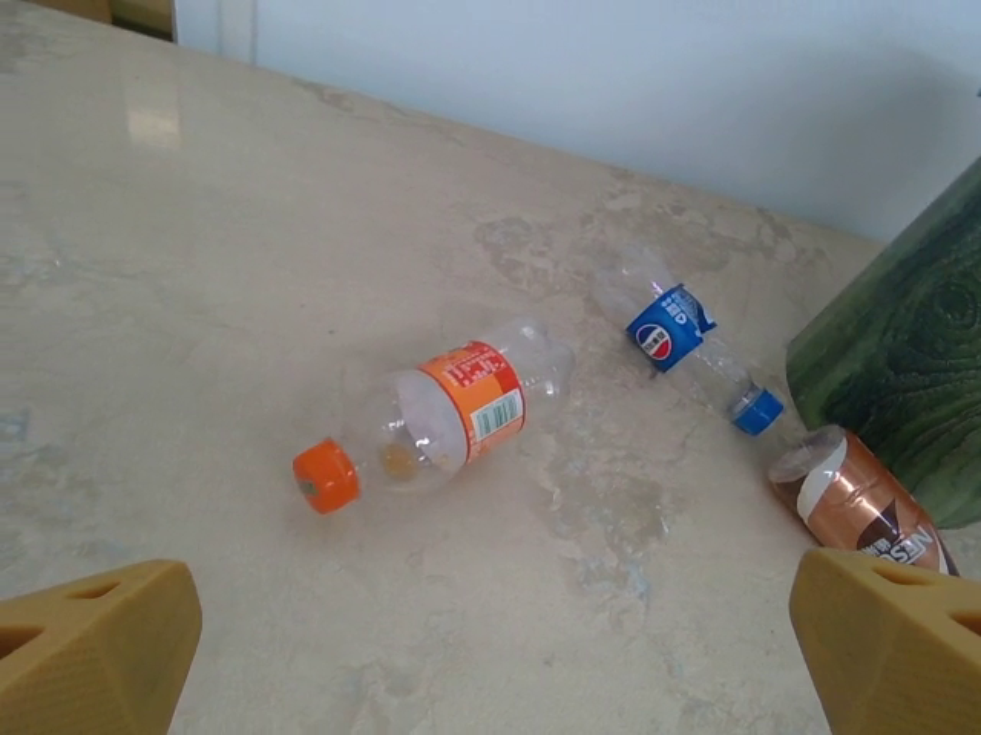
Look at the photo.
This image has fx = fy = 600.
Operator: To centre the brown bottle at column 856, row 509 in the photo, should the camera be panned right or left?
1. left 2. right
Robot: 2
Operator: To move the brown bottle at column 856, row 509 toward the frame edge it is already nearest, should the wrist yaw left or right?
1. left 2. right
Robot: 1
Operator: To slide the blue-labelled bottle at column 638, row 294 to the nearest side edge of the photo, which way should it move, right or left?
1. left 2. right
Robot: 2
